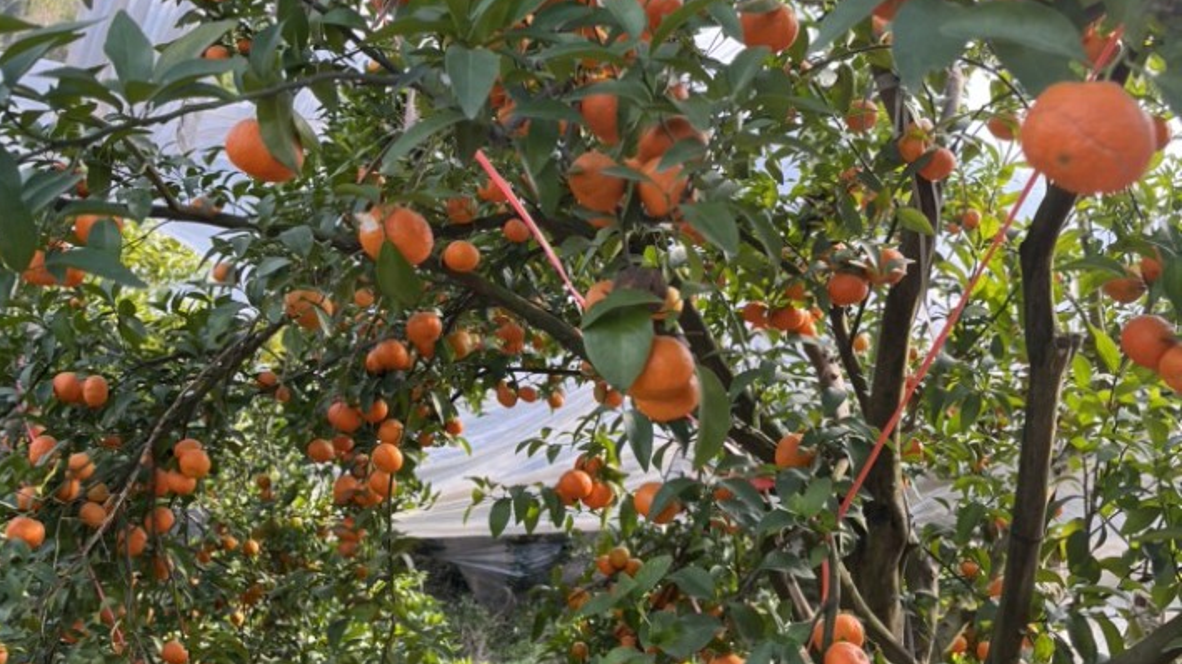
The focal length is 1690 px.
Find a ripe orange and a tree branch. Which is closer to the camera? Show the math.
Ripe orange: pixel (1089, 135), depth ≈ 81.0 cm
Tree branch: pixel (1024, 484), depth ≈ 166.6 cm
Depths: 81.0 < 166.6
Answer: ripe orange
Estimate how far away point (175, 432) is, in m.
2.038
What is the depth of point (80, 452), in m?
1.986
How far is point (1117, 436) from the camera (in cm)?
186.3
